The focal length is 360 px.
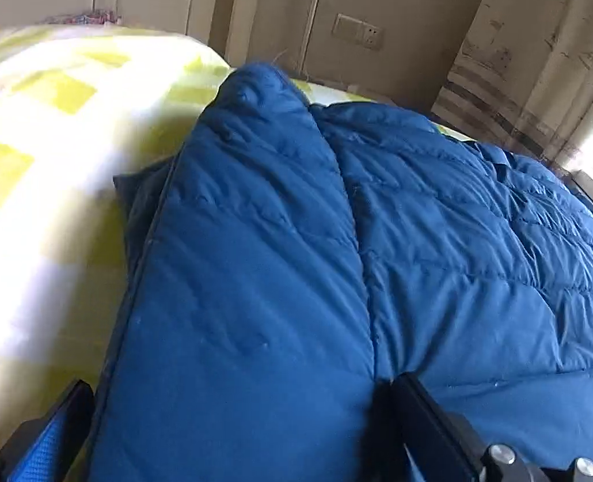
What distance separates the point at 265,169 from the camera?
0.469 feet

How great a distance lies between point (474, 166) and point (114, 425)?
0.793ft

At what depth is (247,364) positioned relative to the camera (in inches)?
3.59

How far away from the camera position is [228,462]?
0.074 meters

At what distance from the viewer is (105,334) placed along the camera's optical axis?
4.84 inches

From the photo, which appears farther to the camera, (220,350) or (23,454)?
(220,350)

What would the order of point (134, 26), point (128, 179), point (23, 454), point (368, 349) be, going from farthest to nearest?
point (134, 26) > point (128, 179) > point (368, 349) > point (23, 454)

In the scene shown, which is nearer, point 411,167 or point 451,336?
point 451,336

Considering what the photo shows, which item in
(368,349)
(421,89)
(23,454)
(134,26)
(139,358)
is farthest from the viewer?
(421,89)

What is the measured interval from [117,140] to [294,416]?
224 millimetres

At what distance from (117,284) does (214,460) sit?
0.098 meters

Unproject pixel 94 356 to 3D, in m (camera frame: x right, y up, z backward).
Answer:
(-0.076, -0.043, -0.115)

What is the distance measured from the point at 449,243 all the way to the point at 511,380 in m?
0.063

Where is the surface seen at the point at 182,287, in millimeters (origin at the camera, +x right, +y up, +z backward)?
(-33, -13, -101)

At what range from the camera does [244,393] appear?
3.39 inches

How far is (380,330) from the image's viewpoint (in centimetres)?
11.1

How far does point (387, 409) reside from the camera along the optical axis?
0.100 metres

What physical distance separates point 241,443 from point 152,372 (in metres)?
0.030

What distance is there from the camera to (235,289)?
10.3 centimetres

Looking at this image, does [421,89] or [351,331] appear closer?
[351,331]

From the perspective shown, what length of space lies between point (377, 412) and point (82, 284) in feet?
0.422

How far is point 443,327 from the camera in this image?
11.7 cm

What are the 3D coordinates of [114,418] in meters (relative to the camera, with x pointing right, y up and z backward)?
(-0.045, -0.044, -0.073)
